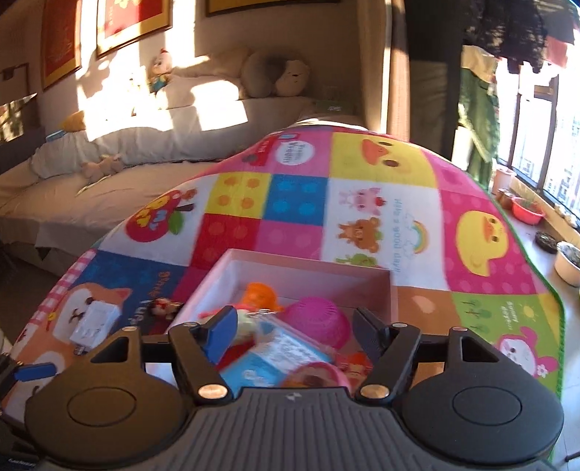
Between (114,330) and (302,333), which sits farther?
(114,330)

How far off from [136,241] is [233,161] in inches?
9.31

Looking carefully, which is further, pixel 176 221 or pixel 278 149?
pixel 278 149

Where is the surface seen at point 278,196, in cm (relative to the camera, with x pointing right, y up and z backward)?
(-1.8, 6.4, -44.7)

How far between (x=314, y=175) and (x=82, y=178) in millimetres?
1445

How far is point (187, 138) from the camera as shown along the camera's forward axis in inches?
46.08

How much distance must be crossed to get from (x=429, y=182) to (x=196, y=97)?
1097mm

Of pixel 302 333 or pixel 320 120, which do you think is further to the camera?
pixel 320 120

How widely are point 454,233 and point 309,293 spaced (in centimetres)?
27.3

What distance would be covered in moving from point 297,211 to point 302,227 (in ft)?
0.09

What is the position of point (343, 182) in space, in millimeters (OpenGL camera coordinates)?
(90, 91, -453)

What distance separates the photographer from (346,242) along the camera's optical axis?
40.6 cm

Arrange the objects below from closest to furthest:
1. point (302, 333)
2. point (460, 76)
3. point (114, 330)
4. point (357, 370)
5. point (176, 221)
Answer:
point (357, 370) < point (302, 333) < point (114, 330) < point (176, 221) < point (460, 76)

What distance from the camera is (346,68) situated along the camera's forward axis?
3.419ft

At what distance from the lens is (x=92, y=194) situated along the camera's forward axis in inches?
37.58

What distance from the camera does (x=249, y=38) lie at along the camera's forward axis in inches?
42.21

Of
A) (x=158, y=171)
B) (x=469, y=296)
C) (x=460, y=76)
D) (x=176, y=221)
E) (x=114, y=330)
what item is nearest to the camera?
(x=114, y=330)

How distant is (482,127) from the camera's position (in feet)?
3.30

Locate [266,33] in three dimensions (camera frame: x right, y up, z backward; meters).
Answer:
(-0.117, 0.973, -1.048)

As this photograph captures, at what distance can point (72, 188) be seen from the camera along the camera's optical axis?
1083mm

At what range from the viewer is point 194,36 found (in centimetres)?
110.8

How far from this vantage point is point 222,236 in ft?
1.37

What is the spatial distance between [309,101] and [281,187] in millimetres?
772
